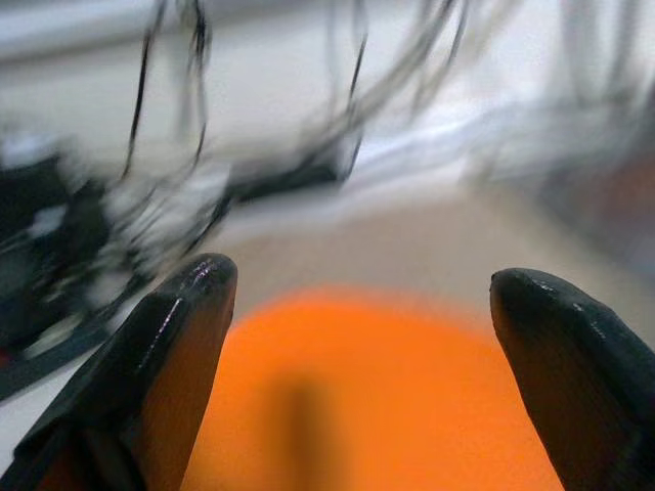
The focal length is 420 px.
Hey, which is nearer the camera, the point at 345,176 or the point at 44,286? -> Should be the point at 44,286.
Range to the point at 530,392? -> Somewhere near 8.6 centimetres.
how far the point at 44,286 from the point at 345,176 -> Somewhere around 34.0 centimetres.
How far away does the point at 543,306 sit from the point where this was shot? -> That's 7.8 centimetres.
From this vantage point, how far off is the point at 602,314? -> Close to 7.0 centimetres.
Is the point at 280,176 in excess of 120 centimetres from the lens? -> no
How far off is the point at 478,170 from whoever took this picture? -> The camera is 48.1 centimetres from the point at 478,170.
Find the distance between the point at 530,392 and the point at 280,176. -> Around 43.1 centimetres, point to point.
